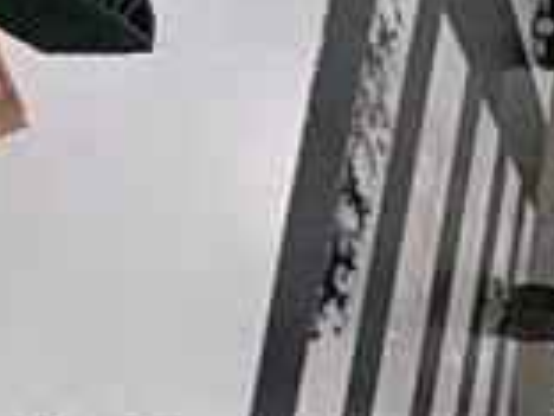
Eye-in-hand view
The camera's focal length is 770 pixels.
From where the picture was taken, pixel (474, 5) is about 4.02 m away.
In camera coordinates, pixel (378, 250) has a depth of 3.04 m.
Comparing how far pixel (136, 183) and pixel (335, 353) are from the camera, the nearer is pixel (136, 183).
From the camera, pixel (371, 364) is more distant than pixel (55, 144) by 2.62 m.
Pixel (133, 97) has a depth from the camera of 0.49 m.
